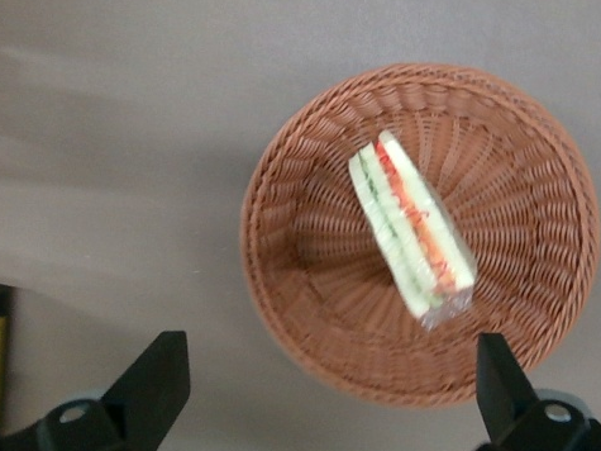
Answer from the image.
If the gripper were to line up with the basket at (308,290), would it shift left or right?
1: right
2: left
2
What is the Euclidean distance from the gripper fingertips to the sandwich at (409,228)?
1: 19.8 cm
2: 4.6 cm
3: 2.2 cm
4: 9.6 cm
1
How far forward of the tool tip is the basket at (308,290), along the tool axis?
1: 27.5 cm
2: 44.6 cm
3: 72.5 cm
1
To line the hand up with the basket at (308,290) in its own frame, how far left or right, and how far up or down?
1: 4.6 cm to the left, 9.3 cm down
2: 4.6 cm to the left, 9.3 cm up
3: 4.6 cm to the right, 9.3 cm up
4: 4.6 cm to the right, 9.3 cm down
1
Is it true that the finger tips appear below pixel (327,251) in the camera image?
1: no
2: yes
2
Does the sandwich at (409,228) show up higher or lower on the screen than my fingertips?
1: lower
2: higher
2
